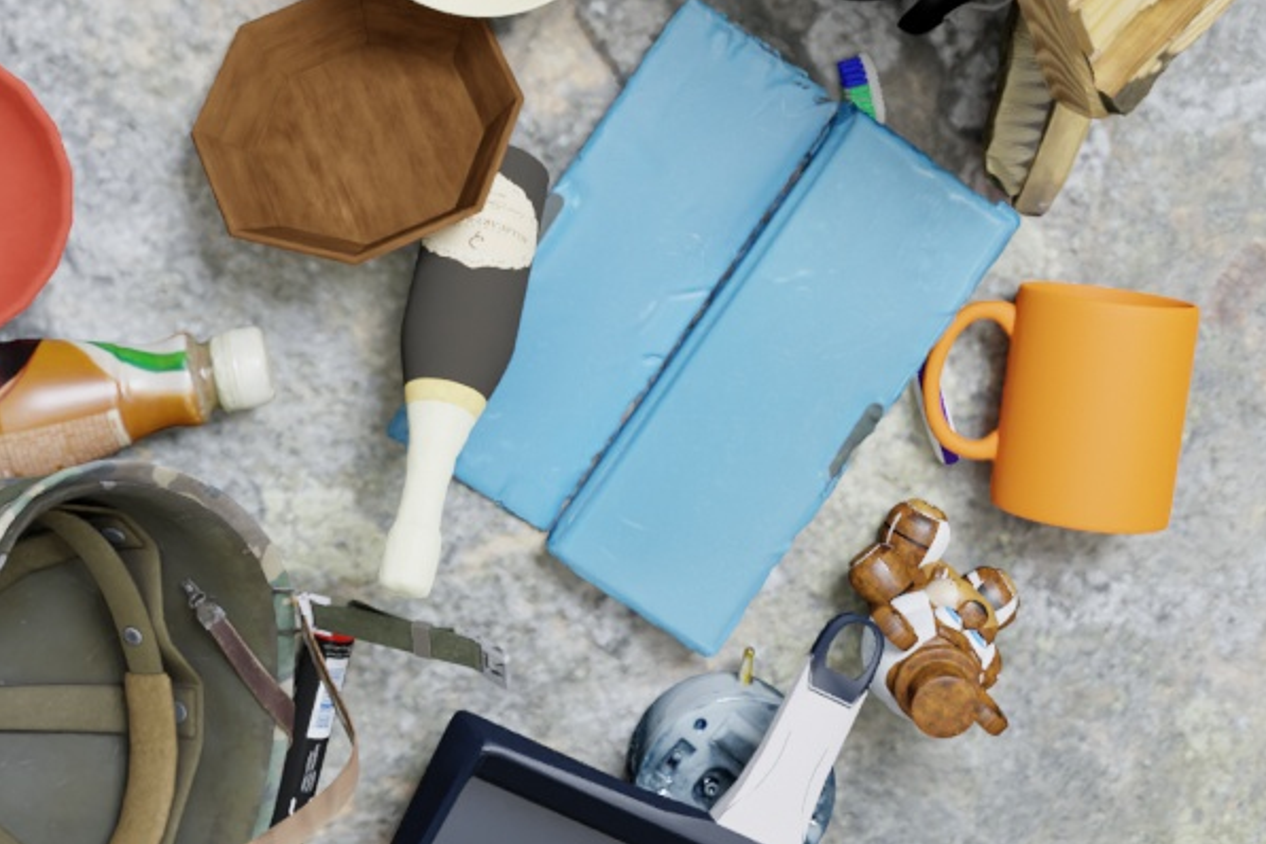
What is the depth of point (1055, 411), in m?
0.80
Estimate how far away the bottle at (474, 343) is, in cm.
75.9
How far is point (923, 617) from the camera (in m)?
0.79
